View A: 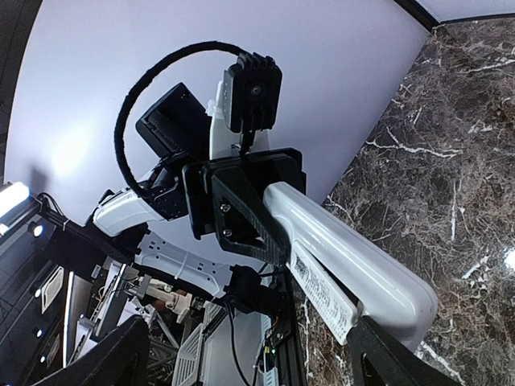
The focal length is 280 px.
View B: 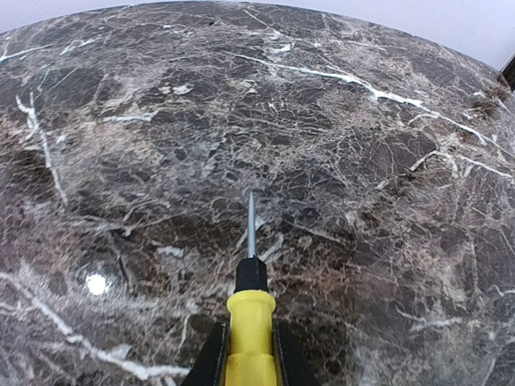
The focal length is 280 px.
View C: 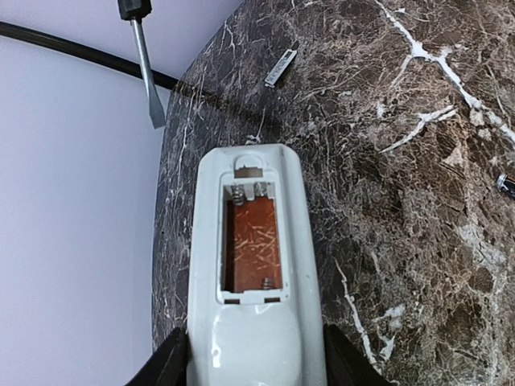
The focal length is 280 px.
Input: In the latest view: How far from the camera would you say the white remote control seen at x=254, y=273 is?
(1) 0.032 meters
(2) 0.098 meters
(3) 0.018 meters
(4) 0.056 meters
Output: (2)
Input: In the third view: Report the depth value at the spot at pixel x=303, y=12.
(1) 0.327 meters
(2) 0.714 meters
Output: (1)
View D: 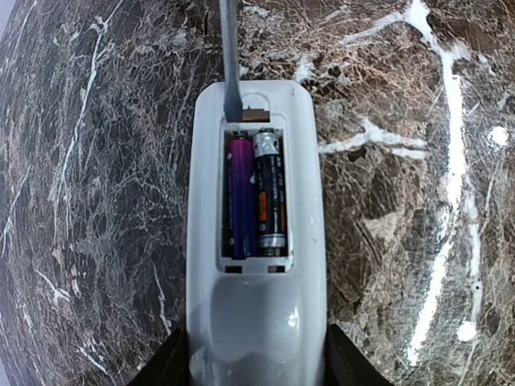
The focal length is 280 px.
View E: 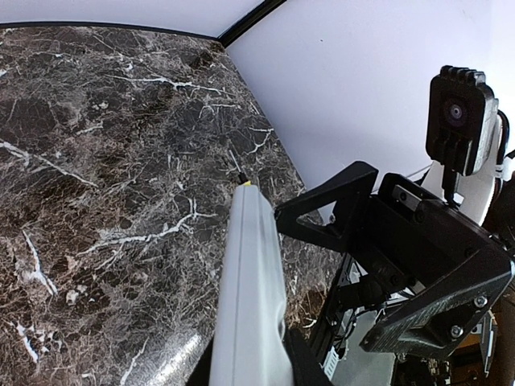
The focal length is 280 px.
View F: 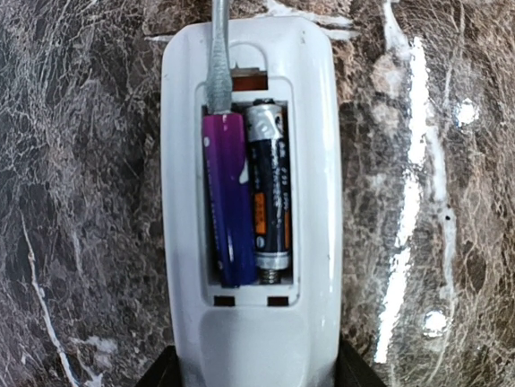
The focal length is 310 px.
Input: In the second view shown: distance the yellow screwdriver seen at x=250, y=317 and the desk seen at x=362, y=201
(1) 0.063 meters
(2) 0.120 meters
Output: (2)
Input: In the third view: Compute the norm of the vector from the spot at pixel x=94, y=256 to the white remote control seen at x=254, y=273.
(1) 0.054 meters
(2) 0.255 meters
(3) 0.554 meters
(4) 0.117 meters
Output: (3)
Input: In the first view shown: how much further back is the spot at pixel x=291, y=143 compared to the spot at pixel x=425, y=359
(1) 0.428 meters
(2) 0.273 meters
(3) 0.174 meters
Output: (1)
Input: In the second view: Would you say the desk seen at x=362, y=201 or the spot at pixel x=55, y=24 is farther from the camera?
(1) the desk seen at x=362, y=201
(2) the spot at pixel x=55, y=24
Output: (2)
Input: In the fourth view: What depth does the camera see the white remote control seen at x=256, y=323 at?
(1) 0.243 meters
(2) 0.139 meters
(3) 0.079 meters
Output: (3)
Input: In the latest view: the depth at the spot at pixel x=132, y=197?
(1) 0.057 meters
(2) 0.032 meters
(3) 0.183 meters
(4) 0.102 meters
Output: (4)
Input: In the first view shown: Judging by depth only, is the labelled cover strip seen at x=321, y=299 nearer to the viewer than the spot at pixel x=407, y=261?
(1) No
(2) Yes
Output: (2)
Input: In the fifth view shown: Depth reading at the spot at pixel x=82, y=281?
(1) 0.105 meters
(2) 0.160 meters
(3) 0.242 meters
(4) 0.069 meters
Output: (3)
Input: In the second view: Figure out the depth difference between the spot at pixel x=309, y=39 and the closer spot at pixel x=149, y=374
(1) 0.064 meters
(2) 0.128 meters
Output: (2)
